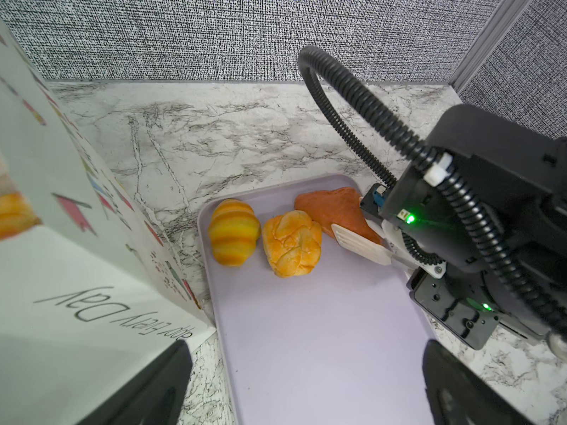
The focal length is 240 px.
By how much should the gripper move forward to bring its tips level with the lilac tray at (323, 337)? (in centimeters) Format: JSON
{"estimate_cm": 14.8}
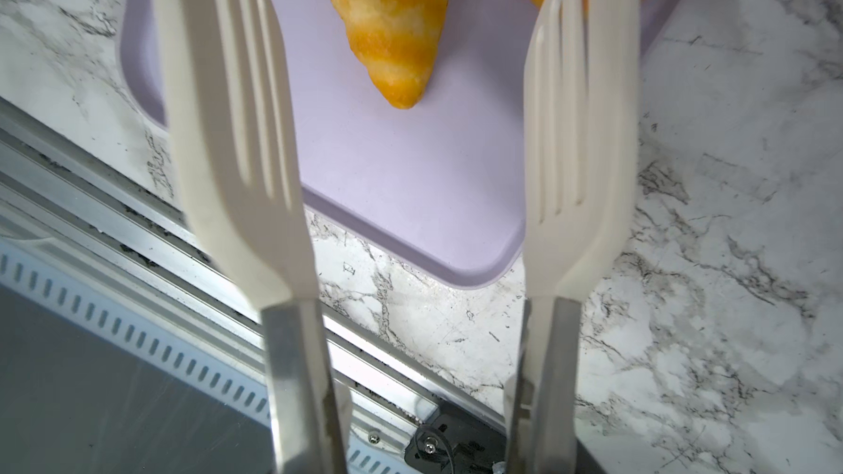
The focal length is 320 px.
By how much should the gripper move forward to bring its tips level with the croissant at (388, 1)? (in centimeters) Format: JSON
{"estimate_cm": 11.6}
